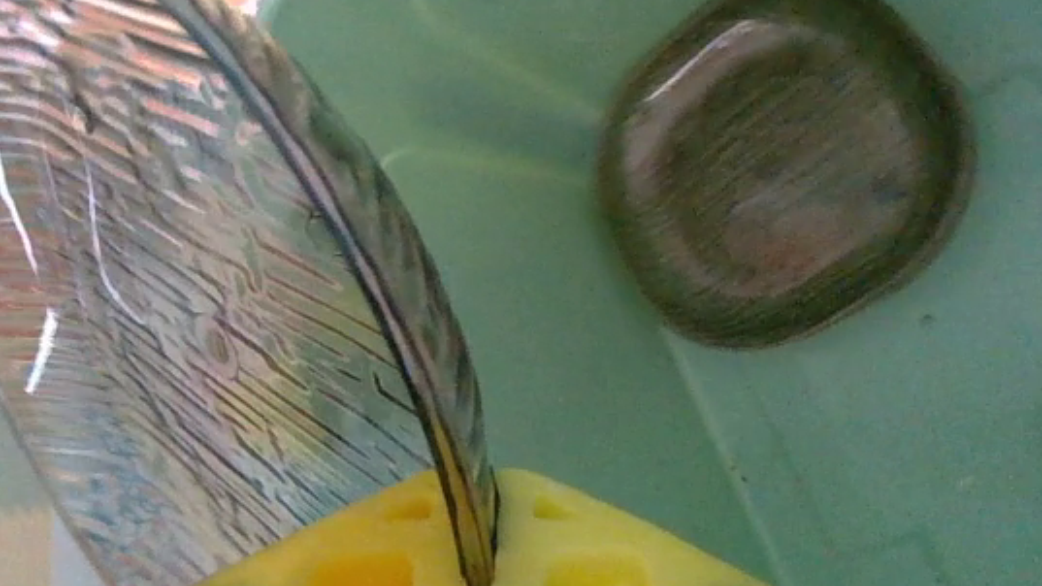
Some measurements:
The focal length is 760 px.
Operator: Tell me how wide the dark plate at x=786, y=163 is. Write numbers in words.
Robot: Fourteen centimetres
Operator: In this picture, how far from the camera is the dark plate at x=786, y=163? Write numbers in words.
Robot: Thirty-one centimetres
